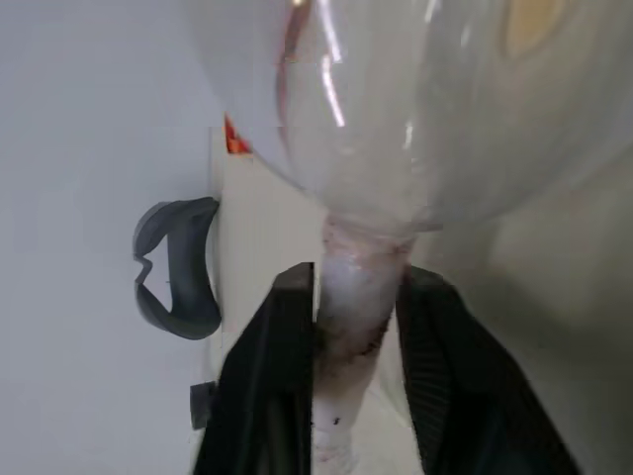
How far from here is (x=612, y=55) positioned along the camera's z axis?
0.252 ft

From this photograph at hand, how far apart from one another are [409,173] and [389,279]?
0.021 metres

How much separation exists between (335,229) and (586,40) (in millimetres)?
62

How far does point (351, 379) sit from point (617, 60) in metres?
0.085

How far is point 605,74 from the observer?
78 mm

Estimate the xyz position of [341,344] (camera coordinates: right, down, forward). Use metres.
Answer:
(0.007, 0.022, 0.082)

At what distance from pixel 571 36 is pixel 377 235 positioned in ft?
0.182

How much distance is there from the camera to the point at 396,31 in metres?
0.074

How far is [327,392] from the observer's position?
8.8cm

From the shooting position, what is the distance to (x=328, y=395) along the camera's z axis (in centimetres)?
8.9

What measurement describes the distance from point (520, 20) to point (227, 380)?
8.7 cm

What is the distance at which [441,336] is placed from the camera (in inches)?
2.60

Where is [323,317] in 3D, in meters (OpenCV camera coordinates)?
(0.003, 0.016, 0.082)

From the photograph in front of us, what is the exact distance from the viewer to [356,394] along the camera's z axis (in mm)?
92

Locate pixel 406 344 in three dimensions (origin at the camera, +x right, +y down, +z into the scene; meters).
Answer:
(0.019, 0.021, 0.076)

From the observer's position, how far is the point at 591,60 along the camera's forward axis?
78 mm

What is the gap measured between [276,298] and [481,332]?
37mm

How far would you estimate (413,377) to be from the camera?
0.240 feet
